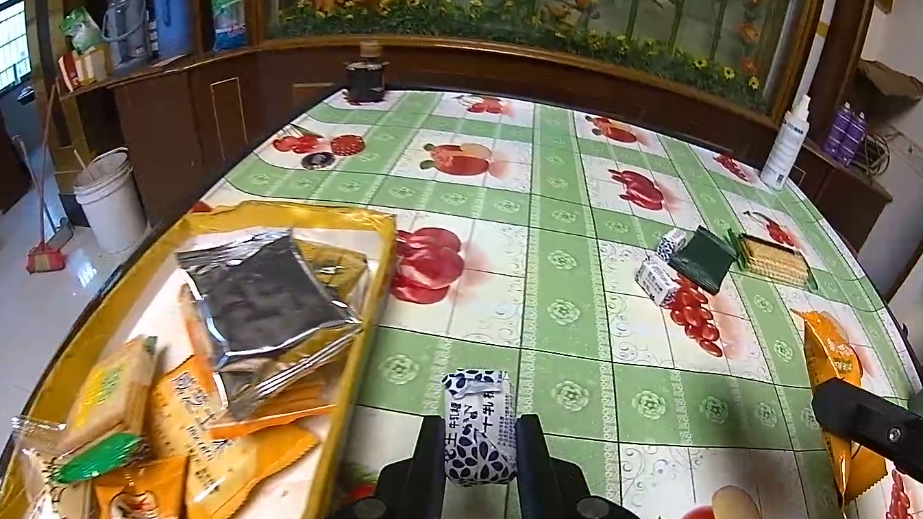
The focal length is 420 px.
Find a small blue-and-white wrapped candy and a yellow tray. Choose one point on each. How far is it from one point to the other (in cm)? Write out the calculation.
Small blue-and-white wrapped candy: at (477, 426), depth ~ 11.8 cm
Yellow tray: at (369, 307), depth ~ 21.3 cm
Gap in the image plane ~ 6.6 cm
Depth gap = 21.3 - 11.8 = 9.5 cm
Distance = sqrt(gap in the image plane**2 + depth gap**2) = sqrt(6.6**2 + 9.5**2) = 11.6 cm
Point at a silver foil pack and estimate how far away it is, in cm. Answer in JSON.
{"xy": [273, 307], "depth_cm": 17.5}
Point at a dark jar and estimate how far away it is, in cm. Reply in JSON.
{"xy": [366, 77], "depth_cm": 52.9}
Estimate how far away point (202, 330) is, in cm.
16.2
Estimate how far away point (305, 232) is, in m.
0.28
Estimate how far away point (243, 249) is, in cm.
19.3
